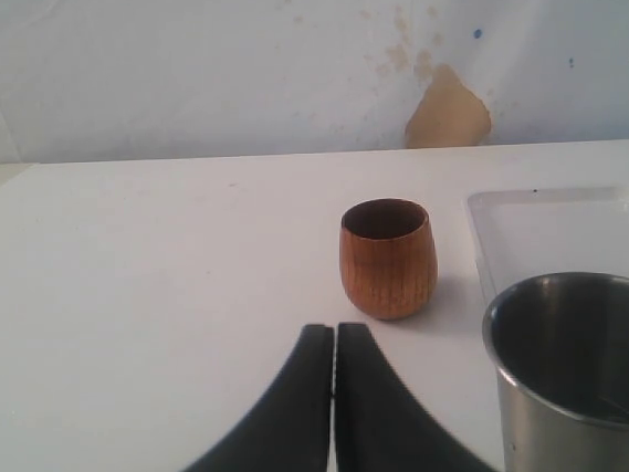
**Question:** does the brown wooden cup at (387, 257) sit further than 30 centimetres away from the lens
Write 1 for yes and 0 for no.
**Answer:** 1

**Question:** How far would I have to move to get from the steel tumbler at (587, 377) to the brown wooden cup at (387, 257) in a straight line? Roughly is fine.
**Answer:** 15 centimetres.

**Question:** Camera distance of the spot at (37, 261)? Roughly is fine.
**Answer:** 57 centimetres.

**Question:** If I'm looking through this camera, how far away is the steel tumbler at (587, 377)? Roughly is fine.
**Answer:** 28 centimetres.

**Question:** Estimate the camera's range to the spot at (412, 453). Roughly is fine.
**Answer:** 7 centimetres.

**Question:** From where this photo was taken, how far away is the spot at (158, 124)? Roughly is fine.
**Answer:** 80 centimetres.

